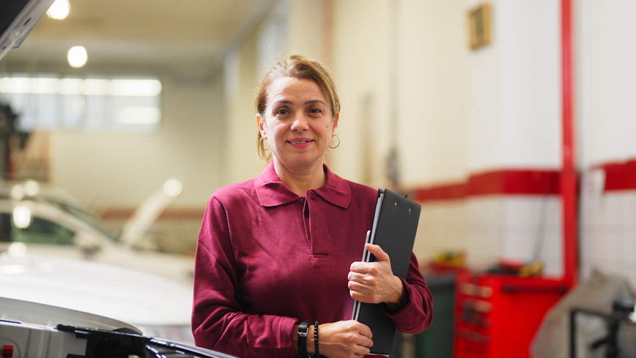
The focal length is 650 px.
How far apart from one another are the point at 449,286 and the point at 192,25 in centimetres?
810

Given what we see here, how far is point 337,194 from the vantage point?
143 cm

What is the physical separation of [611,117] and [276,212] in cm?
275

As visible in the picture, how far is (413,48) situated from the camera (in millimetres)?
5452

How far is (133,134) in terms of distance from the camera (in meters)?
13.7

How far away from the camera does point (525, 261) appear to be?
3.94 m

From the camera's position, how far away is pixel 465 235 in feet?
15.1

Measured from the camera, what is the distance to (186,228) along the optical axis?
43.3 feet

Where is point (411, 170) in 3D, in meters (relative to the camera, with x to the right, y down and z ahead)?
(0.80, -0.07, 5.60)

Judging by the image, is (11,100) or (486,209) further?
(11,100)

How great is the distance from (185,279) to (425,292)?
3.71 metres

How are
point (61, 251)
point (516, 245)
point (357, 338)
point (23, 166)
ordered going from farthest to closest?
point (23, 166)
point (61, 251)
point (516, 245)
point (357, 338)

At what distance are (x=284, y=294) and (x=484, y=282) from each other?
260cm

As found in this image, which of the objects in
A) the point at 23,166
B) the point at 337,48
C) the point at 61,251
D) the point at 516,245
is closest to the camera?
the point at 516,245

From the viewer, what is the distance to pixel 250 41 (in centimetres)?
1113

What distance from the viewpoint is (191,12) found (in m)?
10.2

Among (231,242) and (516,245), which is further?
(516,245)

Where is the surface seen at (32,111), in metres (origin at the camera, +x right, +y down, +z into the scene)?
(-5.88, -1.39, 13.34)

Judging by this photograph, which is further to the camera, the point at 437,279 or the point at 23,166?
the point at 23,166

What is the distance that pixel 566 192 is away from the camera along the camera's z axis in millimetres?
3805

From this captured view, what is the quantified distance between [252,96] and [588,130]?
280cm

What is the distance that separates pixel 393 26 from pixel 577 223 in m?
2.75

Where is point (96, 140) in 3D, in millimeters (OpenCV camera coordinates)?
(-4583, -788, 13443)
